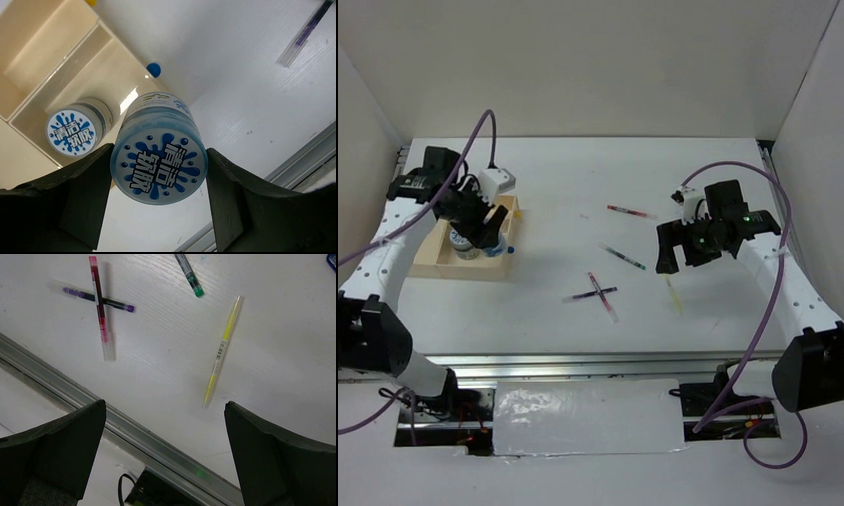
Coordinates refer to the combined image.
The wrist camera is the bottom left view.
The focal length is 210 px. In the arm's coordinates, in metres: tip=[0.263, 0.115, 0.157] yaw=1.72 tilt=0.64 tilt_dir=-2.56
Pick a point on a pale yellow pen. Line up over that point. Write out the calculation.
Pale yellow pen: at (223, 351)
Where the gripper would land: (200, 363)
Gap right in the picture ≈ 0.029 m
Gap up in the picture ≈ 0.020 m
Picture right, in the arm's axes = (cos(yaw), sin(yaw)) = (cos(1.72), sin(1.72)) = (-0.149, 0.989)
Picture up, in the arm's axes = (-sin(yaw), cos(yaw)) = (-0.989, -0.149)
Move = gap right · picture right + gap up · picture up = 0.029 · (-0.149, 0.989) + 0.020 · (-0.989, -0.149) = (-0.024, 0.026) m
New position = tip + move = (0.263, 0.115) + (-0.024, 0.026) = (0.239, 0.141) m
Length of the move = √((-0.024)² + 0.026²) = 0.035 m
Lined up before moving (within 0.02 m)? 0.035 ≥ 0.02, so no
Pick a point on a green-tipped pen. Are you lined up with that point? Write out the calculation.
Green-tipped pen: at (189, 275)
Where the gripper would land: (200, 363)
Gap right in the picture ≈ -0.016 m
Gap up in the picture ≈ 0.109 m
Picture right, in the arm's axes = (cos(yaw), sin(yaw)) = (cos(1.72), sin(1.72)) = (-0.149, 0.989)
Picture up, in the arm's axes = (-sin(yaw), cos(yaw)) = (-0.989, -0.149)
Move = gap right · picture right + gap up · picture up = -0.016 · (-0.149, 0.989) + 0.109 · (-0.989, -0.149) = (-0.105, -0.032) m
New position = tip + move = (0.263, 0.115) + (-0.105, -0.032) = (0.158, 0.083) m
Length of the move = √((-0.105)² + (-0.032)²) = 0.110 m
Lined up (within 0.02 m)? 0.110 ≥ 0.02, so no
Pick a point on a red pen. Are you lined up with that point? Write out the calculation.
Red pen: at (99, 306)
Where the gripper would land: (200, 363)
Gap right in the picture ≈ -0.139 m
Gap up in the picture ≈ 0.075 m
Picture right, in the arm's axes = (cos(yaw), sin(yaw)) = (cos(1.72), sin(1.72)) = (-0.149, 0.989)
Picture up, in the arm's axes = (-sin(yaw), cos(yaw)) = (-0.989, -0.149)
Move = gap right · picture right + gap up · picture up = -0.139 · (-0.149, 0.989) + 0.075 · (-0.989, -0.149) = (-0.053, -0.149) m
New position = tip + move = (0.263, 0.115) + (-0.053, -0.149) = (0.210, -0.034) m
Length of the move = √((-0.053)² + (-0.149)²) = 0.158 m
Lined up (within 0.02 m)? 0.158 ≥ 0.02, so no
